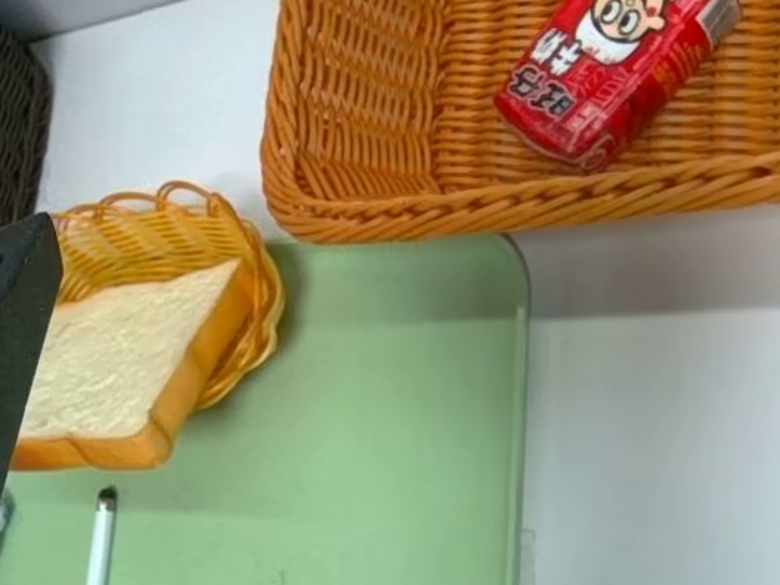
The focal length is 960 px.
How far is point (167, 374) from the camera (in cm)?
37.8
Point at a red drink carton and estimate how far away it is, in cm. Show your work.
Location: (635, 30)
Opposite edges: (564, 2), (671, 95)
Span in the image = sqrt((671 - 564)^2 + (95 - 2)^2) = 142 px
Actual span: about 5.6 cm
Depth = focal length * actual span / span in the image = 960 * 5.6 / 142 = 37.9 cm
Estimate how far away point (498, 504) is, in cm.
37.3
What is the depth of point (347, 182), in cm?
38.1
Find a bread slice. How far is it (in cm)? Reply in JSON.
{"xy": [136, 340], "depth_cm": 41.4}
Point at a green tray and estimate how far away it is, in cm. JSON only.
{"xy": [321, 528], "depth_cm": 40.9}
